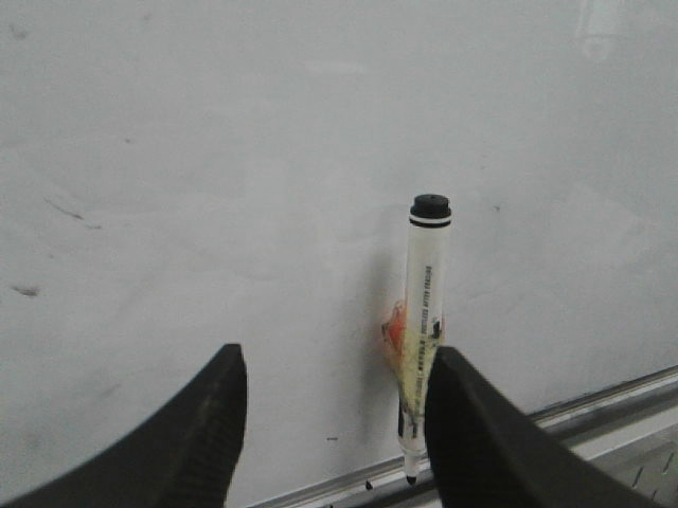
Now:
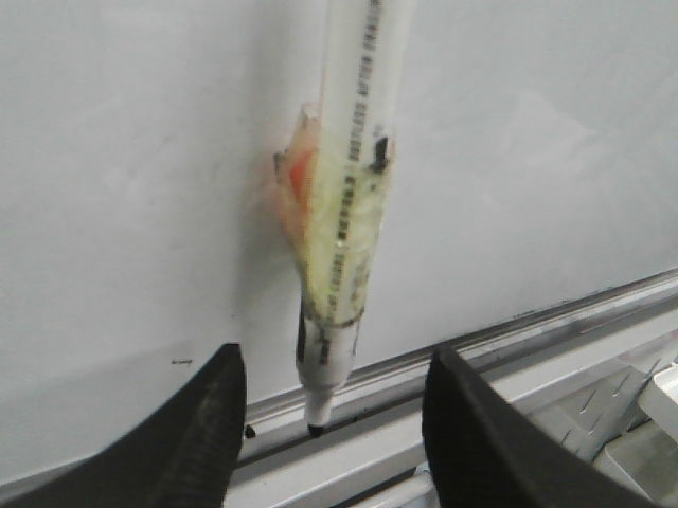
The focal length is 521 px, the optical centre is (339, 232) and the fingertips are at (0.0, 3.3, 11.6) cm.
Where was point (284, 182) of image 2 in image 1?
[388, 341]
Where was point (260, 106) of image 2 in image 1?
[374, 303]
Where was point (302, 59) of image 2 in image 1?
[394, 280]
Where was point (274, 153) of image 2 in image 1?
[382, 324]
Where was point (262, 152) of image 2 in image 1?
[375, 324]
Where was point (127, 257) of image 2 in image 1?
[313, 381]
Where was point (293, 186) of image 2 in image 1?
[393, 343]
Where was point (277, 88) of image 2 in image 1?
[382, 294]
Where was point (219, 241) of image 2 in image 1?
[354, 370]
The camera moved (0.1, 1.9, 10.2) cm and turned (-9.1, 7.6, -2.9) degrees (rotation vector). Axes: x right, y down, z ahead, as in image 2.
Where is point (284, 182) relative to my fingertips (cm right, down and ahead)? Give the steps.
Match in image 1: (388, 341)
Lens distortion: small
Corrected for the turn = (388, 341) rotated by (9.1, -7.6, 2.9) degrees = (315, 257)
Shift in y = 257 − 182 = 75 px
Pixels from centre = 257 − 232 = 25 px
Depth = (focal length × move down − pixels from centre × move ahead) ÷ shift = (521 × 1.9 − 25 × 10.2) ÷ 75 = (989.9 − 255) ÷ 75 = 734.9 ÷ 75 = 9.8 cm
Right of the camera = (x − centre x) × depth ÷ focal length = (284 − 339) × 9.8 ÷ 521 = -1.0 cm
Down from the camera = (y − centre y) × depth ÷ focal length = (182 − 232) × 9.8 ÷ 521 = -0.9 cm
From the fingertips = (right, down, depth) − fingertips = (-1.0, -0.9, 9.8) − (0.0, 3.3, 11.6) = (-1.0, -4.2, -1.8) cm
If I closed now, would that point be between the fingertips? no
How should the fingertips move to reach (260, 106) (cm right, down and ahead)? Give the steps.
Match in image 1: (374, 303)
Lens distortion: small
Corrected for the turn = (374, 303) rotated by (9.1, -7.6, 2.9) degrees = (303, 220)
Shift in y = 220 − 106 = 114 px
Pixels from centre = 220 − 232 = -12 px
Depth = (focal length × move down − pixels from centre × move ahead) ÷ shift = (521 × 1.9 − (-12) × 10.2) ÷ 114 = (989.9 − (-122.4)) ÷ 114 = 1112.3 ÷ 114 = 9.8 cm
Right of the camera = (x − centre x) × depth ÷ focal length = (260 − 339) × 9.8 ÷ 521 = -1.5 cm
Down from the camera = (y − centre y) × depth ÷ focal length = (106 − 232) × 9.8 ÷ 521 = -2.4 cm
From the fingertips = (right, down, depth) − fingertips = (-1.5, -2.4, 9.8) − (0.0, 3.3, 11.6) = (-1.5, -5.7, -1.8) cm
If I closed now, would that point be between the fingertips? no
